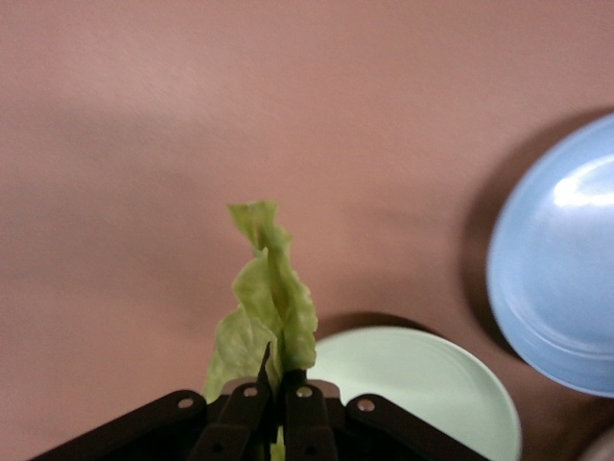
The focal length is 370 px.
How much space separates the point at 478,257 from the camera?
0.274 metres

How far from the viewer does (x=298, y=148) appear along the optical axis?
0.268 metres

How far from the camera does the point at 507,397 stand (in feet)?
0.909

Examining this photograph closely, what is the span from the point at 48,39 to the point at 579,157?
0.379 meters

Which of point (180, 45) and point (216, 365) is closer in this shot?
point (216, 365)

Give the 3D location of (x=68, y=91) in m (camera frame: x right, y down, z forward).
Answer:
(-0.179, -0.106, 0.273)

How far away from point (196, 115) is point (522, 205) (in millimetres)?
238

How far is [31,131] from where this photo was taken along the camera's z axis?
28.2cm

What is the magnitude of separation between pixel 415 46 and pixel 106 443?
0.264 metres

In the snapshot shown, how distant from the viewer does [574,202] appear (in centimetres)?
25.3

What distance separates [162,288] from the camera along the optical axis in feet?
0.996

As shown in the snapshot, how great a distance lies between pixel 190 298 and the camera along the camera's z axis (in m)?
0.303

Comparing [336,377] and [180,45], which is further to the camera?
[336,377]

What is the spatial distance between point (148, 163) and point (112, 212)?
5.1 cm

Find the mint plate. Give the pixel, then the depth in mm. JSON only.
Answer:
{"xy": [422, 384], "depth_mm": 292}

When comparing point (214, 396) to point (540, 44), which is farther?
point (540, 44)

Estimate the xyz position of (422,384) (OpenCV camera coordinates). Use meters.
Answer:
(0.089, 0.118, 0.292)

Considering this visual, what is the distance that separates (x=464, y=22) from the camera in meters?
0.240
